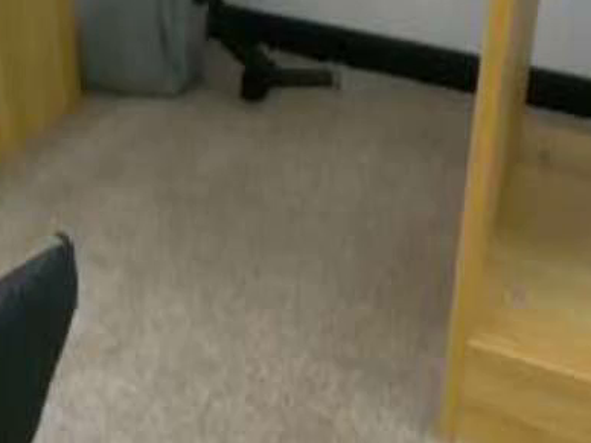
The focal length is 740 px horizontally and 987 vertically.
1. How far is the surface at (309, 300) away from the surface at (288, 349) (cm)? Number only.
7.3
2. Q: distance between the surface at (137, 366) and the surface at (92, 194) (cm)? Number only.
29.5
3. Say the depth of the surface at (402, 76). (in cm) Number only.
126.7
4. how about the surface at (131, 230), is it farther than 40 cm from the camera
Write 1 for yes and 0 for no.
1
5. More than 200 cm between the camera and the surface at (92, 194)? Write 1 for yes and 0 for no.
0
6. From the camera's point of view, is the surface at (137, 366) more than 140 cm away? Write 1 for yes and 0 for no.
0
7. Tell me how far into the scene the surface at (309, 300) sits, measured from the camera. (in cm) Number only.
83.1
